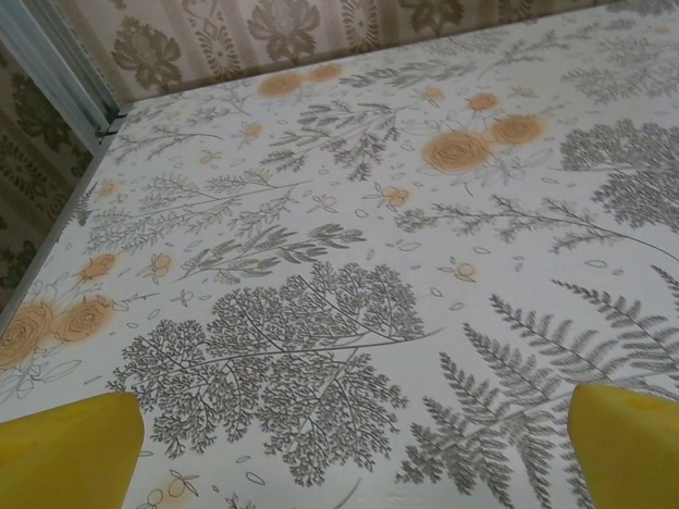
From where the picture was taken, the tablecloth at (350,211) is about 25.1 cm away.
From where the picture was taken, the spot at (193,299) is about 23.3 cm away.
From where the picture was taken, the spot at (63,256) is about 28.2 cm away.
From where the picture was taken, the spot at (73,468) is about 7.4 cm away.
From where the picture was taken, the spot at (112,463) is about 8.5 cm away.
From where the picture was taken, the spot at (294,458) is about 16.9 cm away.
